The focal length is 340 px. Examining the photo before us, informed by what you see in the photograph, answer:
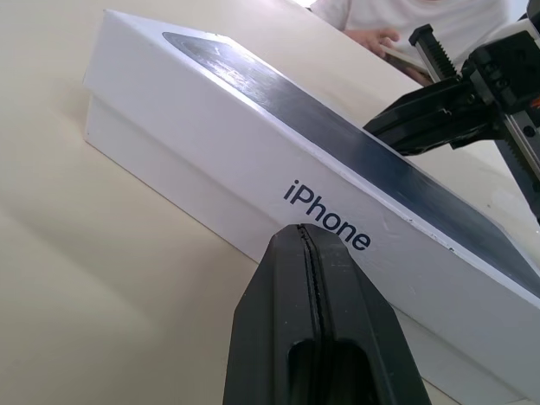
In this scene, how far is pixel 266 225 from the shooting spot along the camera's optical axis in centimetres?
11.0

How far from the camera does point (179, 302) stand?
0.311ft

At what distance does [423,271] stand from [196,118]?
79 mm

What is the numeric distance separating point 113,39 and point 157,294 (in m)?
0.076

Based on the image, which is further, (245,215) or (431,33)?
(431,33)

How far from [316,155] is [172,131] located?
4.4 cm

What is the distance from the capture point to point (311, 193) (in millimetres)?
96

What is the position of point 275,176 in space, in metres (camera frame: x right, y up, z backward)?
(0.002, 0.007, -0.098)

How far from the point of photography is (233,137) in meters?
0.097

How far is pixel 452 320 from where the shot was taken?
0.101m

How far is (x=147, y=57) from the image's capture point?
9.8cm

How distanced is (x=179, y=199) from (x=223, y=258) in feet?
0.083

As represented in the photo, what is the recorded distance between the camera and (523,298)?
0.093 metres

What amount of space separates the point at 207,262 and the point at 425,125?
5.40 inches

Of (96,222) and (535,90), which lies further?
(535,90)

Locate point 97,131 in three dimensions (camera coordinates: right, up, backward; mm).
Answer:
(-60, 25, -118)

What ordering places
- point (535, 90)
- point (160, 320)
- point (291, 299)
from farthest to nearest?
point (535, 90) → point (160, 320) → point (291, 299)

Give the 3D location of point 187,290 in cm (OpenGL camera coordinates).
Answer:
(-2.4, -2.6, -9.9)

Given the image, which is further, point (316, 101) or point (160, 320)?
point (316, 101)

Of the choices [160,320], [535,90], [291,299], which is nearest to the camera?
[291,299]

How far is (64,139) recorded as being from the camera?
4.71 inches

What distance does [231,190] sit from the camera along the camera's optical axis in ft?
0.340
